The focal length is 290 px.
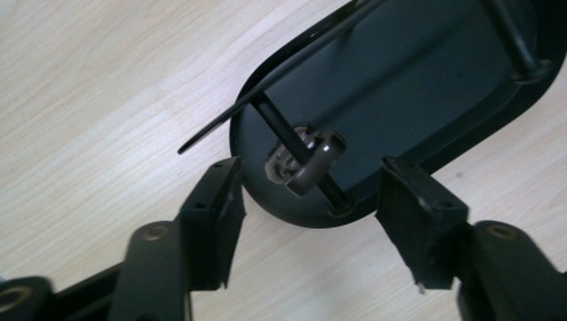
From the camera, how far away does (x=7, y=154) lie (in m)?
0.250

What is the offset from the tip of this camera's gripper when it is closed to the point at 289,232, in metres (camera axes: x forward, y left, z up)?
(0.160, 0.004, -0.060)

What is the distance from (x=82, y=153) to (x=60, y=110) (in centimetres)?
4.0

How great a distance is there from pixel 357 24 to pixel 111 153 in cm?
24.0

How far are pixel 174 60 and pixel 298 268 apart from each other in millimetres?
219

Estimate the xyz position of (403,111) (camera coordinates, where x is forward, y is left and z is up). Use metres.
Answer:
(0.260, -0.107, 0.044)

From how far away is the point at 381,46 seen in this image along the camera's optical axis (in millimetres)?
249

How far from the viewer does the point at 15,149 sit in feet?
0.819

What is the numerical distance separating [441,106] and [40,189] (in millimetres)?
367

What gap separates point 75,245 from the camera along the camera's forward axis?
0.265 meters

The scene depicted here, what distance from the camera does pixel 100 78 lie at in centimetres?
24.4

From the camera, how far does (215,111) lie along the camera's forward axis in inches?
9.95

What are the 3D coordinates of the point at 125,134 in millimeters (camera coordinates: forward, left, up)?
(252, 138, 23)

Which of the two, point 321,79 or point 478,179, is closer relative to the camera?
point 321,79

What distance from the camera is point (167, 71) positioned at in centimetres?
24.6

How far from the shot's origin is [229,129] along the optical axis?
255 millimetres

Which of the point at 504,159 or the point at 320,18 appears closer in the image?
the point at 320,18

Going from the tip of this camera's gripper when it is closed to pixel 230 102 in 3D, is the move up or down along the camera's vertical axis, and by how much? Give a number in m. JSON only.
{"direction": "up", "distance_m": 0.058}

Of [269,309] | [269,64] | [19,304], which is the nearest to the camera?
[19,304]

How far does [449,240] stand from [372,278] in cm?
23.7

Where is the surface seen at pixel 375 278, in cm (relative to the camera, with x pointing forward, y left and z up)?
(28.5, -9.0, -11.6)

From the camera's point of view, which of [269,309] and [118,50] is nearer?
[118,50]

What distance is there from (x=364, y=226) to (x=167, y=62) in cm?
23.0

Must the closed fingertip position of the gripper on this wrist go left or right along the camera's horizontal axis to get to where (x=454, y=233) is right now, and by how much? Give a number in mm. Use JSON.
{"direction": "right", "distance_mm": 33}

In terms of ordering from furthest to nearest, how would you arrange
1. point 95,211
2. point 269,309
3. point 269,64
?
point 269,309 > point 95,211 > point 269,64

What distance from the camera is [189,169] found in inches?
10.20

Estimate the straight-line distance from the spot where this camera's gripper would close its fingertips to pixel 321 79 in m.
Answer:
0.160
